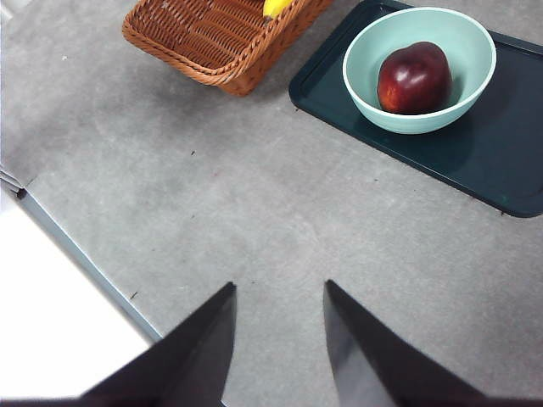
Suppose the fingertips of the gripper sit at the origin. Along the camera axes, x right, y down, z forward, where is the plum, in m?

(0.110, -0.130, 0.188)

